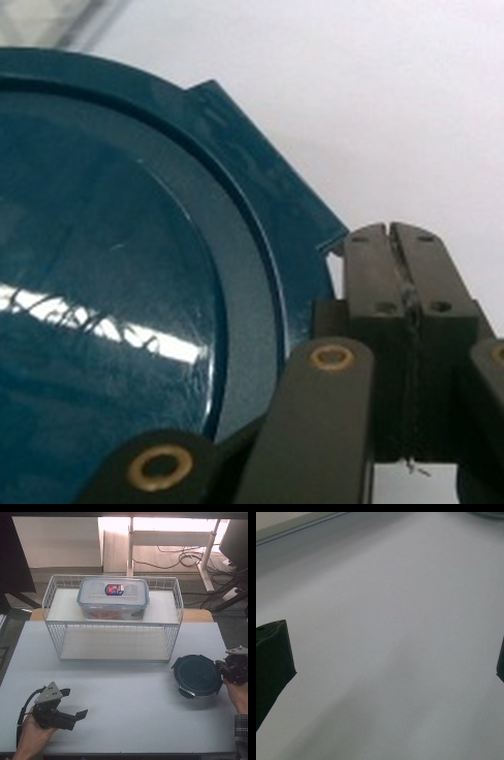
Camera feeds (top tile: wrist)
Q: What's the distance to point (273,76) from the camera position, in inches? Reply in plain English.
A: The camera is separated from point (273,76) by 8.5 in.
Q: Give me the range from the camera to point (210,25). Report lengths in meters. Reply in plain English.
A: Point (210,25) sits 0.232 m from the camera.
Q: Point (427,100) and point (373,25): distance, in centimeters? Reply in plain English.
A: A string stretched from point (427,100) to point (373,25) would measure 4.6 cm.
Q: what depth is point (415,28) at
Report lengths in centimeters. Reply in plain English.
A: In this image, the depth of point (415,28) is roughly 22.5 cm.
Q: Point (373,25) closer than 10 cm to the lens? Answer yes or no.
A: no
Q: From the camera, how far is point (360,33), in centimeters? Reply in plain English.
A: The camera sees point (360,33) at a depth of 22.5 cm.
